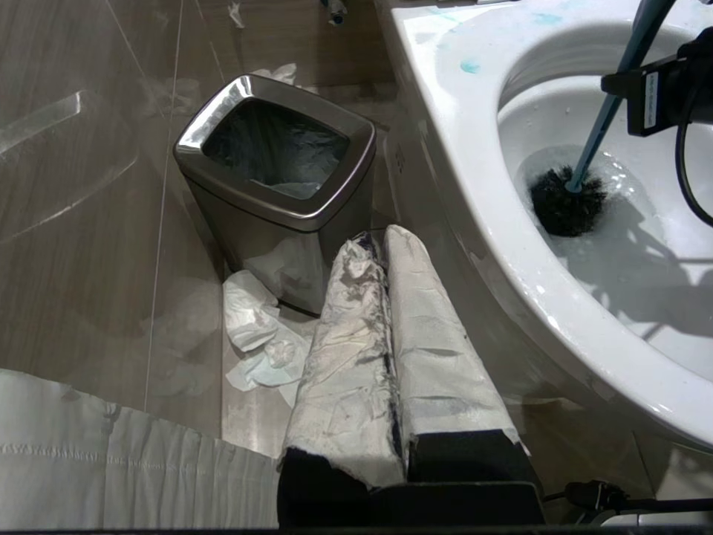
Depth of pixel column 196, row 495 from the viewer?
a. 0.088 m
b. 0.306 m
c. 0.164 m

b. 0.306 m

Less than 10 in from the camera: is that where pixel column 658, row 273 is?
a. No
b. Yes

a. No

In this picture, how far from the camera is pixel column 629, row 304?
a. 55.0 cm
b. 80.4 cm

a. 55.0 cm

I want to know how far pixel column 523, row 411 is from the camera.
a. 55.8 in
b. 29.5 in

b. 29.5 in

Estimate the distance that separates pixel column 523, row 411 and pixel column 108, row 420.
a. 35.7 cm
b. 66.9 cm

b. 66.9 cm

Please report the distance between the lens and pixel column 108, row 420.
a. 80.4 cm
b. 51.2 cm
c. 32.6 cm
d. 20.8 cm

d. 20.8 cm

